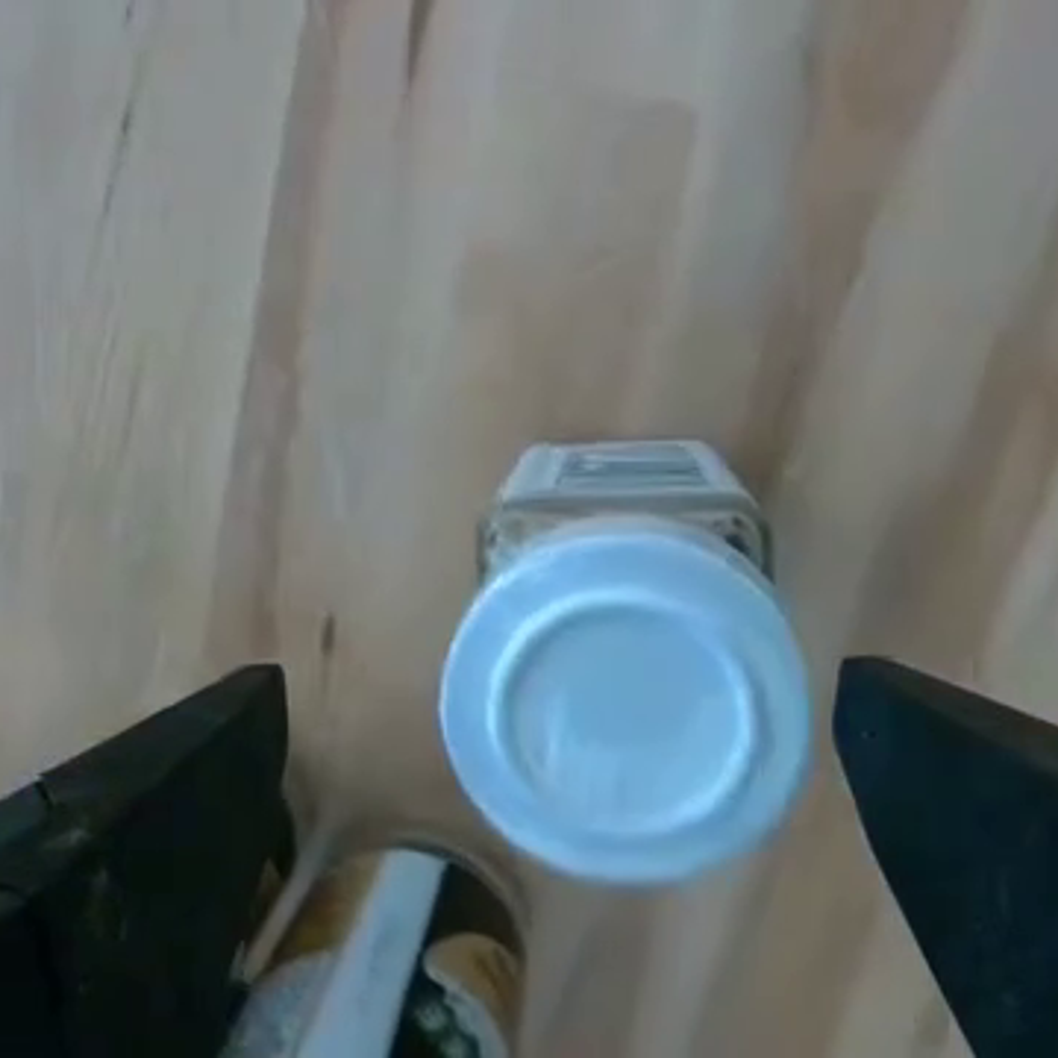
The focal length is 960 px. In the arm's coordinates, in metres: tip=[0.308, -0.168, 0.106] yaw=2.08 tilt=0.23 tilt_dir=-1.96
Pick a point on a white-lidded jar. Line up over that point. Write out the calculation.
White-lidded jar: at (621, 671)
Going straight down, the gripper lands at: (552, 688)
Offset right in the picture ≈ 0.008 m
Offset up in the picture ≈ 0.002 m
Picture right, in the arm's axes = (cos(yaw), sin(yaw)) = (cos(2.08), sin(2.08)) = (-0.487, 0.873)
Picture up, in the arm's axes = (-sin(yaw), cos(yaw)) = (-0.873, -0.487)
Move = offset right · picture right + offset up · picture up = 0.008 · (-0.487, 0.873) + 0.002 · (-0.873, -0.487) = (-0.006, 0.006) m
Target = tip + move = (0.308, -0.168) + (-0.006, 0.006) = (0.302, -0.162) m
Distance to move = √((-0.006)² + 0.006²) = 0.008 m
Lined up before moving (within 0.02 m)? 0.008 < 0.02, so yes
